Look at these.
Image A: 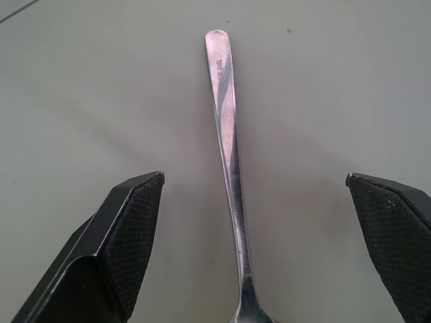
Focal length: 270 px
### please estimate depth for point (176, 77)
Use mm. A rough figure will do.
122

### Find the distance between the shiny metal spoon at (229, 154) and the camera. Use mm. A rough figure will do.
107

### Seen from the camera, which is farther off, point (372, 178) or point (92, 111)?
point (92, 111)

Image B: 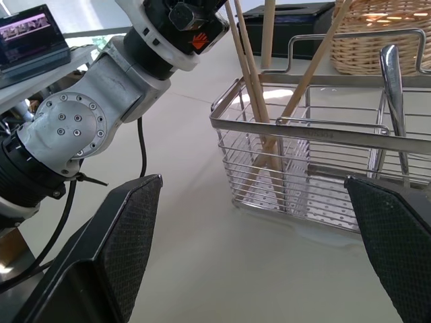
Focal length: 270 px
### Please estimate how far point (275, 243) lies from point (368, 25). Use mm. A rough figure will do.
377

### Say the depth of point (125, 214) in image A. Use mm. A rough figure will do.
69

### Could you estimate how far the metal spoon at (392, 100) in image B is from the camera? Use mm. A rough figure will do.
200

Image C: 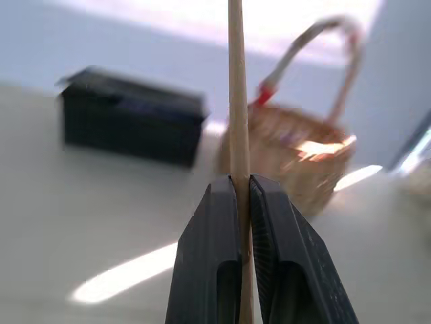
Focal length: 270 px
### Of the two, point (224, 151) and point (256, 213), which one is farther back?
point (224, 151)

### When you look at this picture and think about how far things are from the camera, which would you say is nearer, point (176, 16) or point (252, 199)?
point (252, 199)

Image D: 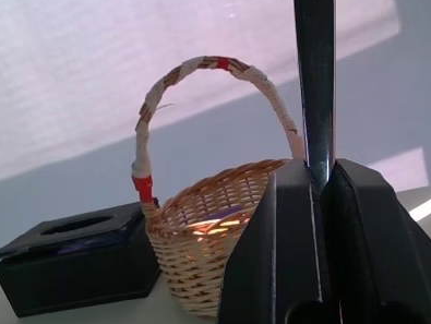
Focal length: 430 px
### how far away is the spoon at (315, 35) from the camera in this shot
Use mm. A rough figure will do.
86

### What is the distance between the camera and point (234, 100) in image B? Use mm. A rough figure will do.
280

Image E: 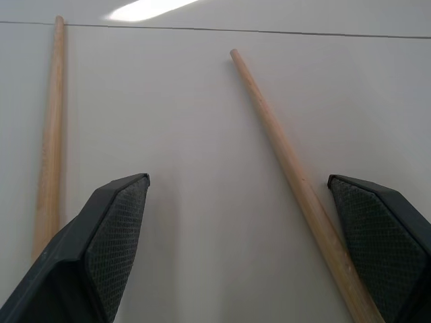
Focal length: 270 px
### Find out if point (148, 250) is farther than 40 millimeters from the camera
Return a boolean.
True

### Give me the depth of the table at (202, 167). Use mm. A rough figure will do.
108

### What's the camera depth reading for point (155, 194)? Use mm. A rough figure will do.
102

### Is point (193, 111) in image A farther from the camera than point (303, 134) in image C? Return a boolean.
False

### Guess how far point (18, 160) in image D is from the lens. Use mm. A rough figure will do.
934

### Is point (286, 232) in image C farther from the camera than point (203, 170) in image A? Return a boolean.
False

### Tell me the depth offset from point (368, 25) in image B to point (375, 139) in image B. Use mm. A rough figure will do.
-240

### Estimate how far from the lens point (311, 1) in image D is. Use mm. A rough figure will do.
84

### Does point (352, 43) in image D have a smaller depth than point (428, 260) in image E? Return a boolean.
False

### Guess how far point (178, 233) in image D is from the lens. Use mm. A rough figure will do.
426

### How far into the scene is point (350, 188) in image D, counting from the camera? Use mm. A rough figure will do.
79

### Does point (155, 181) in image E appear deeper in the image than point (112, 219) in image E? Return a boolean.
True

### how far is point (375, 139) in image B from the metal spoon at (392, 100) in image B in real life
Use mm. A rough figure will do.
48

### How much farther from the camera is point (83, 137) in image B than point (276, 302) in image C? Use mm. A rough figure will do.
146

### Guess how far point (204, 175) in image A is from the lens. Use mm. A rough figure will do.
106

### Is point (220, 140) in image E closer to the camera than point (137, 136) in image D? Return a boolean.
True

